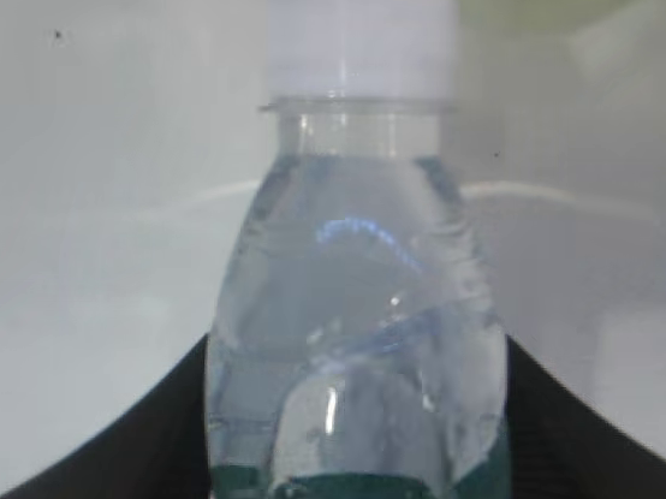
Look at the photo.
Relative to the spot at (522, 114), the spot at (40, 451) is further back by 2.7 cm.
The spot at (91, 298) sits 20.0 cm from the camera.
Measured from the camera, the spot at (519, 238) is 18.1 cm away.
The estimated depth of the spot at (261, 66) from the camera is 18.7 cm.
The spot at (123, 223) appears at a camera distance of 19.7 cm.
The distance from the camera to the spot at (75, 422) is 20.4 cm.
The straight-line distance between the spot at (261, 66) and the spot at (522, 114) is 8.3 cm.
